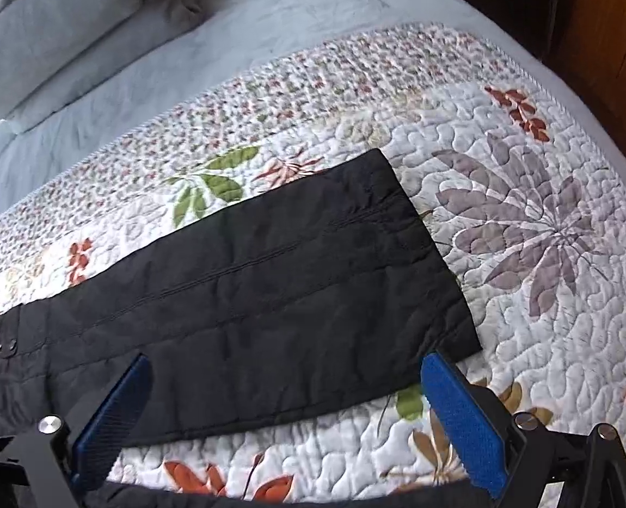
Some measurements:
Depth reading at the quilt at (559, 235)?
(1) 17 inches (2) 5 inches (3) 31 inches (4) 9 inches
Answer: 4
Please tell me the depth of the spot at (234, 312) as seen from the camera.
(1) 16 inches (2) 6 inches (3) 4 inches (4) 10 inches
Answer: 4
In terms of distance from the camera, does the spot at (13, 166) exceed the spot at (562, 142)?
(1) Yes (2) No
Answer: 1
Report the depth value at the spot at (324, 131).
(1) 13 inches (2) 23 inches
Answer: 1
